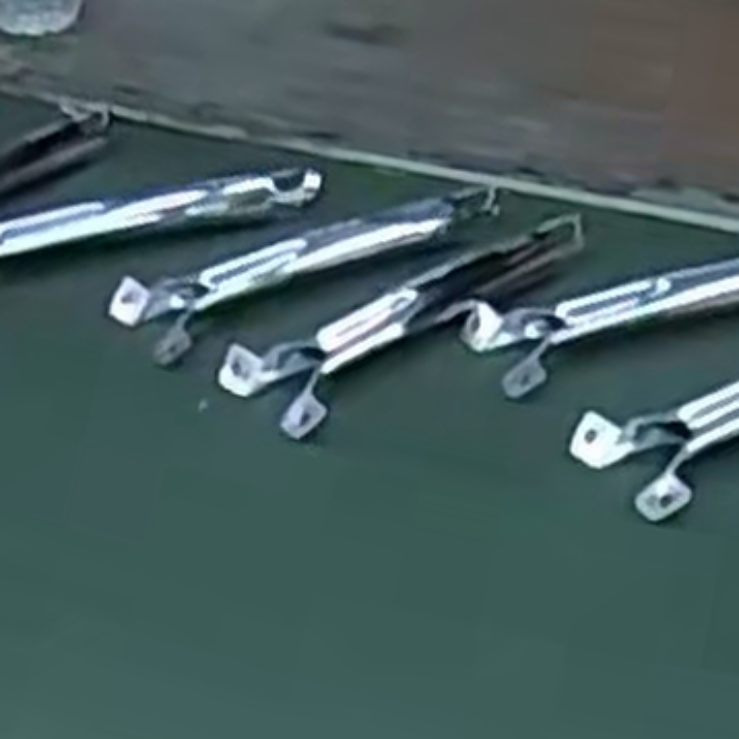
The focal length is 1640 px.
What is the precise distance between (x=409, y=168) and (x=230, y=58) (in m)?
0.18

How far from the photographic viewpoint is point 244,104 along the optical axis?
39.76 inches

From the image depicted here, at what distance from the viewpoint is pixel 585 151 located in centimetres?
97.6

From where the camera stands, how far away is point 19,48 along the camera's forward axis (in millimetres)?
1062

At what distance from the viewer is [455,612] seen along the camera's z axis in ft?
2.54

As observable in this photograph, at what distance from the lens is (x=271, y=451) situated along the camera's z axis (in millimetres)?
775

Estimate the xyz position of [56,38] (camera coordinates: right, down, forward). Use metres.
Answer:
(-0.206, -0.219, 1.083)

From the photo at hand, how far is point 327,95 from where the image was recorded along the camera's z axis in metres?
1.02

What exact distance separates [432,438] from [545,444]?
0.05m

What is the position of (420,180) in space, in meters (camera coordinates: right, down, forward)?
(0.027, -0.104, 0.928)

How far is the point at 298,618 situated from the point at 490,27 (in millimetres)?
474

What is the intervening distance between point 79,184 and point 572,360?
30.0cm

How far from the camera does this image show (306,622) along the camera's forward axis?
0.79m

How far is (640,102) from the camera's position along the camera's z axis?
1.03m

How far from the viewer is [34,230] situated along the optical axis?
87.3cm

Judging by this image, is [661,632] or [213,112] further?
[213,112]

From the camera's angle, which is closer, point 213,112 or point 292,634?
point 292,634

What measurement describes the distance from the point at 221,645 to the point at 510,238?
259mm

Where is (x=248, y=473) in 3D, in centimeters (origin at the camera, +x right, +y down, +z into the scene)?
(-5.7, 4.9, 77.7)

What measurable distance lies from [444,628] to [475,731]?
0.166 ft
